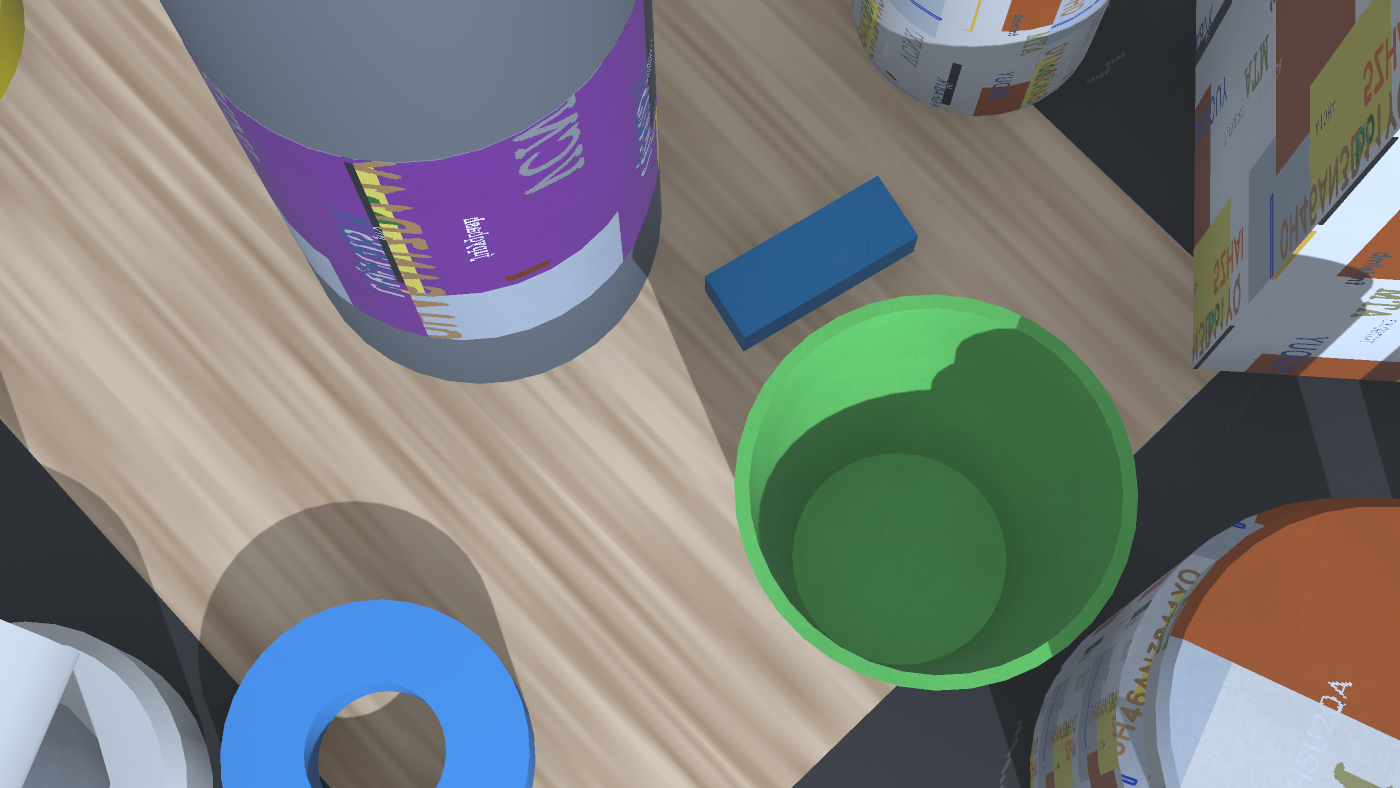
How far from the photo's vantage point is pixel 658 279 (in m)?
0.54

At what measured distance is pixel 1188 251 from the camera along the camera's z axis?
541mm

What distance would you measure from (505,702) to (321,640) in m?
0.04

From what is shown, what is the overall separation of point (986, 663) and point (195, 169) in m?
0.24

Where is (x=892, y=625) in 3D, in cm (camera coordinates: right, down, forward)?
(4.5, 5.5, 51.3)

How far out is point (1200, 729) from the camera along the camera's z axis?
380 millimetres

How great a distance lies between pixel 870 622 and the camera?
0.51m

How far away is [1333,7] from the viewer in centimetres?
42.3

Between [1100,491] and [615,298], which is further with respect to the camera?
[615,298]

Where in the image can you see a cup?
[936, 492]

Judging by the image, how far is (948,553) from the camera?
20.37 inches

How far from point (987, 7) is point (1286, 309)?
0.307ft

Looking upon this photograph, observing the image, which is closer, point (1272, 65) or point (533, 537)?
point (1272, 65)

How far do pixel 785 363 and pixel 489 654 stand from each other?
4.18 inches

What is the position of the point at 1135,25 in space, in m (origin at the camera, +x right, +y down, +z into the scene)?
(0.111, -0.094, 0.555)

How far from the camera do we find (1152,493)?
526mm

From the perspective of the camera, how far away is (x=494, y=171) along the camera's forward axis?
0.39 meters

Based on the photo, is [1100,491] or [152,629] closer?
[1100,491]
